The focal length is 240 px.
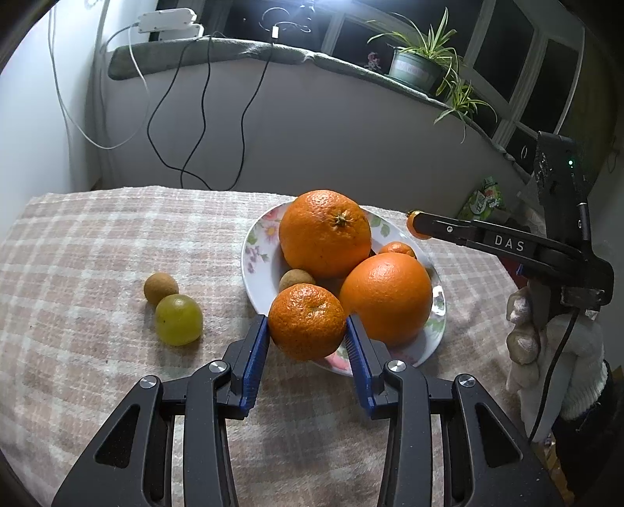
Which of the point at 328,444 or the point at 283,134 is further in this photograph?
the point at 283,134

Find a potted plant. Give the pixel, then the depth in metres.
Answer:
(417, 66), 0.428 metres

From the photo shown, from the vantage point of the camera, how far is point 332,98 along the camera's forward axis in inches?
17.31

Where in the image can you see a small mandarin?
(398,249)

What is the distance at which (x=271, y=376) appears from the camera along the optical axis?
145 mm

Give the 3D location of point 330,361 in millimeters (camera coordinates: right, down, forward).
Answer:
(13, 60, 131)

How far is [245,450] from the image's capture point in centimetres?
10.5

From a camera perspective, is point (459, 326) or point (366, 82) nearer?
point (459, 326)

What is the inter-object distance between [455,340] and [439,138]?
601 millimetres

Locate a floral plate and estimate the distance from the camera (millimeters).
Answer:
(256, 250), 180 millimeters

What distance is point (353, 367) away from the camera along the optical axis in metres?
0.09

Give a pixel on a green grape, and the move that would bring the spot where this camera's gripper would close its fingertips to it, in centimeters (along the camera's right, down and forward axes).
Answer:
[178, 320], offset (-7.8, 0.2, -0.4)

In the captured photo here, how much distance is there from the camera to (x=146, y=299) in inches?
6.03

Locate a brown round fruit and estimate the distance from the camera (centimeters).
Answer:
[161, 288], 14.3 centimeters

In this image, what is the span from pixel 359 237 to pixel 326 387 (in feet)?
0.36

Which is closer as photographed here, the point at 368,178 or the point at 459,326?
the point at 459,326

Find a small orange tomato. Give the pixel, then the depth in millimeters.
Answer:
(411, 226), 205 millimeters

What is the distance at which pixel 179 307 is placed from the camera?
13.1 centimetres

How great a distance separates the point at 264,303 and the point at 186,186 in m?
0.48

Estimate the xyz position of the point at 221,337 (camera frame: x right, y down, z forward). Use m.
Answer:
(-0.060, 0.055, 0.154)

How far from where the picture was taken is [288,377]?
0.486 ft

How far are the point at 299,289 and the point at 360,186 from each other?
1.936 ft

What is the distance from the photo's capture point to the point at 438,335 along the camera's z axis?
0.16 metres
